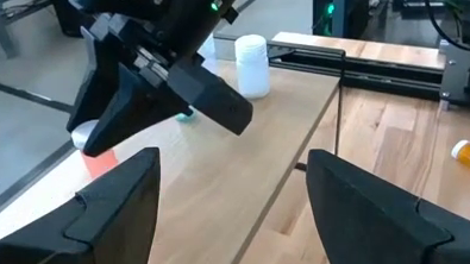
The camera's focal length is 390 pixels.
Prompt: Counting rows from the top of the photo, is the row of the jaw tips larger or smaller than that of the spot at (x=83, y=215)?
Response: smaller

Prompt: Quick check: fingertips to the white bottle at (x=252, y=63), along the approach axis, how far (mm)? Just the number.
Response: 298

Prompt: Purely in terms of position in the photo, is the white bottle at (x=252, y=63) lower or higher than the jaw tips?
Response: higher

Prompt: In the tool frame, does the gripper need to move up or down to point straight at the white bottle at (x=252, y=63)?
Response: down

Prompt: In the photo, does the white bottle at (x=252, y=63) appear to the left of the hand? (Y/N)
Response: N

